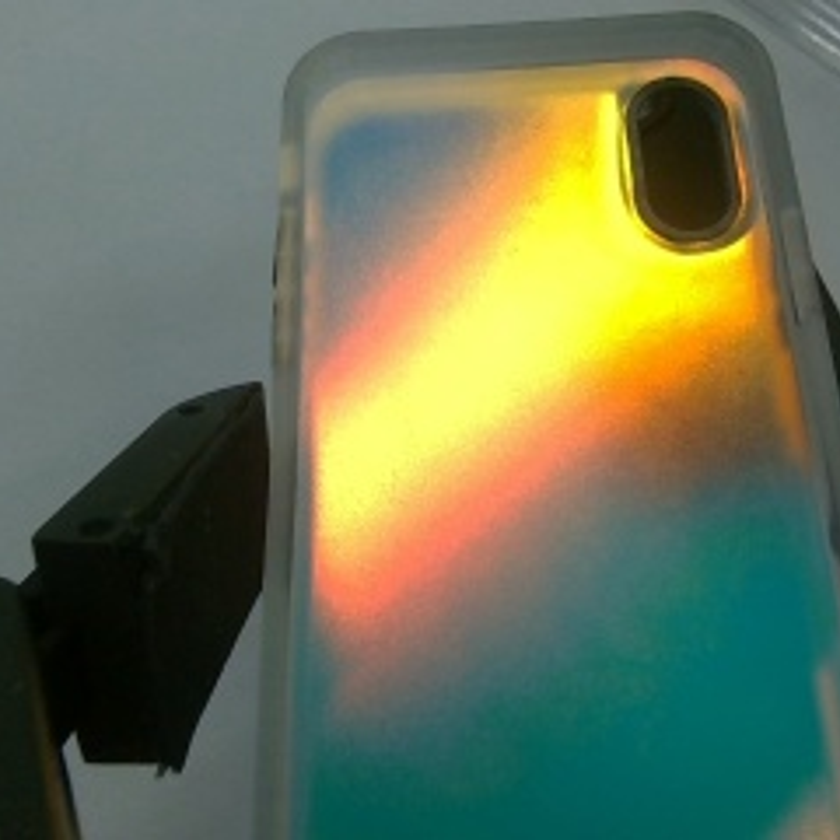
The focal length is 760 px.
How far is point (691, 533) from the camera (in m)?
0.083
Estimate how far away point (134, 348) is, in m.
0.189
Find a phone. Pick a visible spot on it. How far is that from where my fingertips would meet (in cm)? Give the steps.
Where the fingertips would meet: pixel (547, 433), depth: about 11.2 cm
Phone: pixel (575, 659), depth: about 8.0 cm
Ahead = object depth - fingertip depth = 8.0 - 11.2 = -3.2 cm
Right of the fingertips: about 0.0 cm
Down from the fingertips: about 2.3 cm
Total distance = sqrt(ahead^2 + right^2 + down^2) = sqrt((-3.2)^2 + 0.0^2 + 2.3^2) = 3.9 cm
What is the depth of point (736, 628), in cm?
8.0
